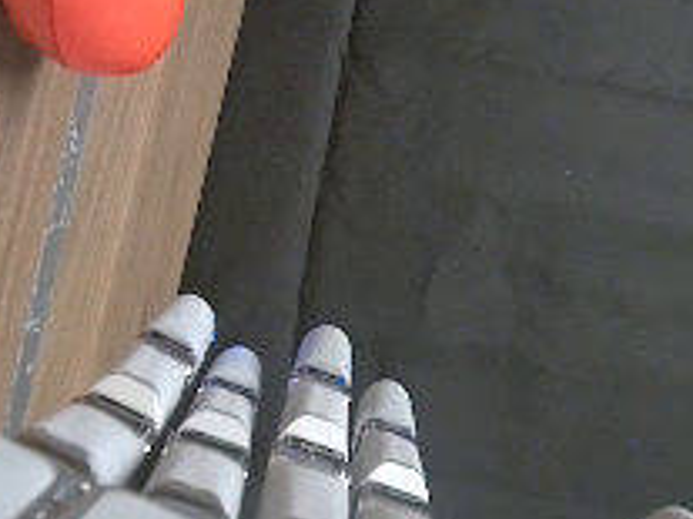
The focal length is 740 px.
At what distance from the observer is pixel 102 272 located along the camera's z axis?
14.08 inches

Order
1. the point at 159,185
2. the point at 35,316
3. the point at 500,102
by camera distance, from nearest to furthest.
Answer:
the point at 35,316 < the point at 159,185 < the point at 500,102

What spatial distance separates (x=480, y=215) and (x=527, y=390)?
12.4 cm

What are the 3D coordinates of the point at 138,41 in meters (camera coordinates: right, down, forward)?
(-0.057, -0.054, 0.218)

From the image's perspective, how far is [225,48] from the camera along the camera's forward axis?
535 millimetres

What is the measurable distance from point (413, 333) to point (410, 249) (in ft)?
0.185

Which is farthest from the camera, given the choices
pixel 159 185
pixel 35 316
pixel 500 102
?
pixel 500 102

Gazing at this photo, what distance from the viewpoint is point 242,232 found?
0.545m

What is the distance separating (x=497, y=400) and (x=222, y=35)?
0.992 ft

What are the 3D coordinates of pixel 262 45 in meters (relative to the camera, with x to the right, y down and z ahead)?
(-0.059, -0.136, 0.557)

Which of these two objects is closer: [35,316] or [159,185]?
[35,316]

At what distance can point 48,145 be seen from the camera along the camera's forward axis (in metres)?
0.271

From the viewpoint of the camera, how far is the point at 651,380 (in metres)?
0.549

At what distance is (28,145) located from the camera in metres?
0.253

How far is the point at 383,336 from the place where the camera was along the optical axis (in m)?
0.543

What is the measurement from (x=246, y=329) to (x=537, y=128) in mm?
250

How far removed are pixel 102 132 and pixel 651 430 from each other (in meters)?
0.436

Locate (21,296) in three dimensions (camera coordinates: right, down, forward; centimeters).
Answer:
(-11.6, 1.4, 26.9)

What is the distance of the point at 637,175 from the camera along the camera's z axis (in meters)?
0.553

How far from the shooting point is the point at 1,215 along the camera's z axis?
0.799 feet

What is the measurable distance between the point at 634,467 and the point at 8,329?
458 mm

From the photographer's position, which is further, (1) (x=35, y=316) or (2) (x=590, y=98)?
(2) (x=590, y=98)
